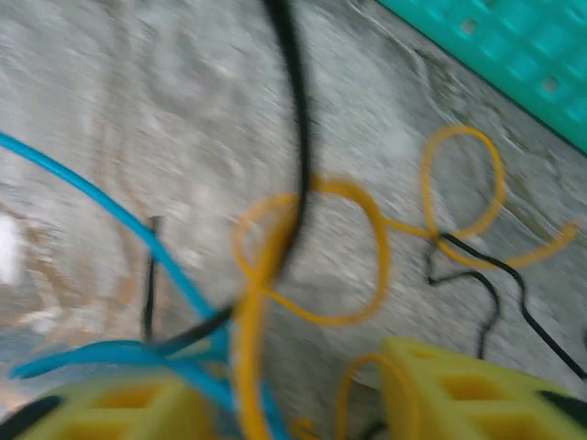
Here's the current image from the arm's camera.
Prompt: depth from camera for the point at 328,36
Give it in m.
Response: approx. 0.129 m

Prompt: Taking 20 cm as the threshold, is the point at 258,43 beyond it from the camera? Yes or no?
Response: no

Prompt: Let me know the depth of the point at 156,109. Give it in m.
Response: approx. 0.117 m

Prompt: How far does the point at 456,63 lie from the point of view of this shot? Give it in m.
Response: approx. 0.130 m

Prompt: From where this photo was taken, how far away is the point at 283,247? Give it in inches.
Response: approx. 4.2 in

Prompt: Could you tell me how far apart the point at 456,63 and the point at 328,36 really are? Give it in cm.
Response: approx. 4.8 cm

